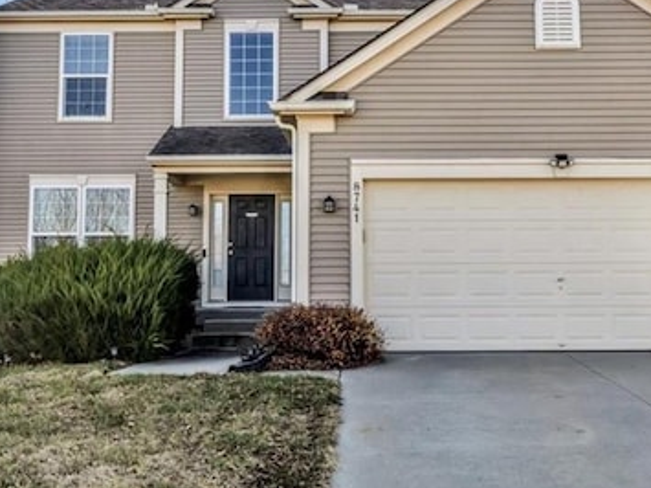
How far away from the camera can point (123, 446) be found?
5572mm

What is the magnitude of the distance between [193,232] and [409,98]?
5.71m

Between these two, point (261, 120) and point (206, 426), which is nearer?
point (206, 426)

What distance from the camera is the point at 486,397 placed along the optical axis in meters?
6.99

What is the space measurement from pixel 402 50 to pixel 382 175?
1.81m

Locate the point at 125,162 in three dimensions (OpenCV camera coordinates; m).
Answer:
(-3.90, -1.62, 14.03)

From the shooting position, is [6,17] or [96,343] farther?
[6,17]

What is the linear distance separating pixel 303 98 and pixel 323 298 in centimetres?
279

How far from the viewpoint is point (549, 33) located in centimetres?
965

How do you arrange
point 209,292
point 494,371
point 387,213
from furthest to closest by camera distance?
point 209,292
point 387,213
point 494,371

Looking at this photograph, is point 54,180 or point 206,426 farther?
point 54,180

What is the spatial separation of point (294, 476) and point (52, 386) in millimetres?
4218

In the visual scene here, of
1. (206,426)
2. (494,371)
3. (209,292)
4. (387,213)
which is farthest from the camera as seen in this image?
(209,292)

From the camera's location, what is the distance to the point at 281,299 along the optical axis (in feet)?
43.8

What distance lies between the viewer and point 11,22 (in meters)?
14.3

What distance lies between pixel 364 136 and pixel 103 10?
7262 mm

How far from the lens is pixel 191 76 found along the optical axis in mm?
14013

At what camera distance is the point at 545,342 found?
376 inches

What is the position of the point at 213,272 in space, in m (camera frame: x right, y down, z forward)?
(-2.12, 0.53, 13.61)

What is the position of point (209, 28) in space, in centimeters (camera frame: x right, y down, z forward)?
(-228, -431, 1401)

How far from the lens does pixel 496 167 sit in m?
9.62

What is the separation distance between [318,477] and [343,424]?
1.32 metres

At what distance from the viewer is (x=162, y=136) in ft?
45.2
